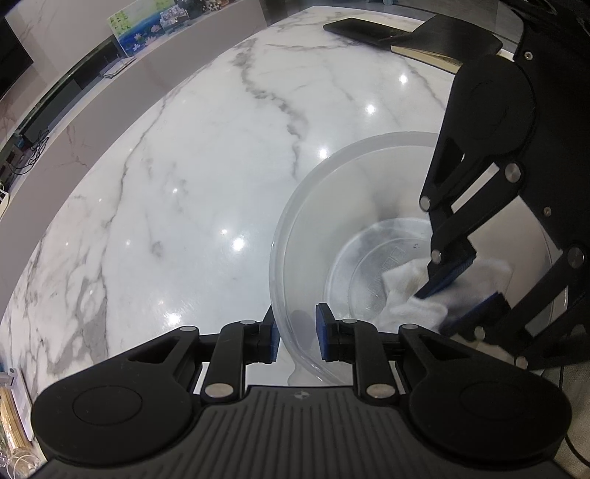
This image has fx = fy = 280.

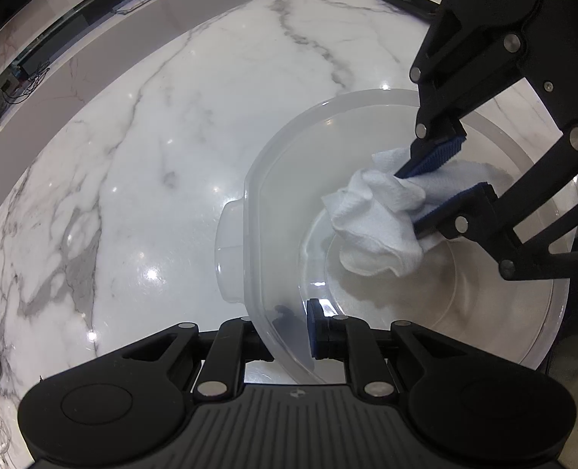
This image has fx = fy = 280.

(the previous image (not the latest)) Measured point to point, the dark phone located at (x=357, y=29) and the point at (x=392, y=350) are 38.8cm apart.
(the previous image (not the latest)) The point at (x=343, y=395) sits 6.0cm from the camera.
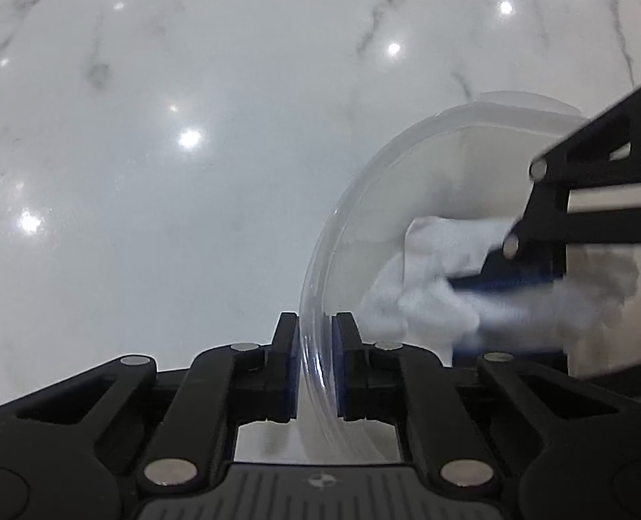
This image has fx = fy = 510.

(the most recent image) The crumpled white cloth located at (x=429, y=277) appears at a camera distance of 16.6cm.
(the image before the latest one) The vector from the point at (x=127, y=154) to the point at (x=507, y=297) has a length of 28.6cm.
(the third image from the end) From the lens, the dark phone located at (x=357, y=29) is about 28.3cm away.
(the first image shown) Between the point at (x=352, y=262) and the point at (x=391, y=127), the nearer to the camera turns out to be the point at (x=352, y=262).
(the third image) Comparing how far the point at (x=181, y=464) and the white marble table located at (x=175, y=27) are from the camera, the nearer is the point at (x=181, y=464).
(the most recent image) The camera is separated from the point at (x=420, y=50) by 22.0cm.
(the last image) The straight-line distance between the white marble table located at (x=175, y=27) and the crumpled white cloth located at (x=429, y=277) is 16.6cm.
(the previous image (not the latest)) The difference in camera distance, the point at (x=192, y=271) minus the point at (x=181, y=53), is -10.4cm.
